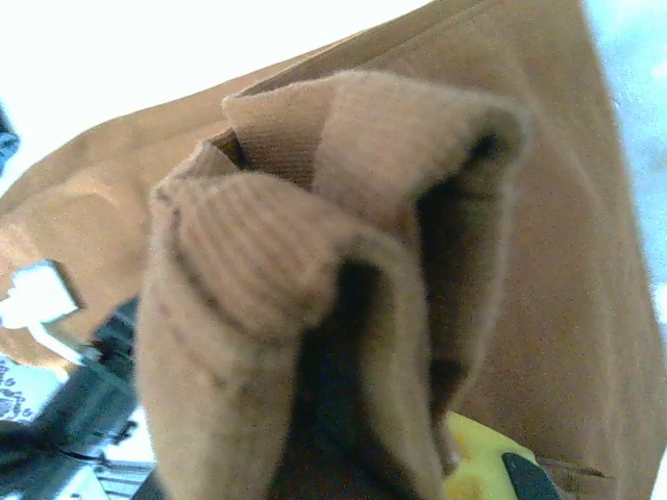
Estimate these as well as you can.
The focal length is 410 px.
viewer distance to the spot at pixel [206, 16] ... 28.0 cm
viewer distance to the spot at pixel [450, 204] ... 6.3 cm
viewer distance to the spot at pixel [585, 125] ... 18.1 cm
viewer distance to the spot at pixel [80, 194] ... 35.3 cm
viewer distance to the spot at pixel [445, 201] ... 6.4 cm
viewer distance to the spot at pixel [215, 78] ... 29.4 cm
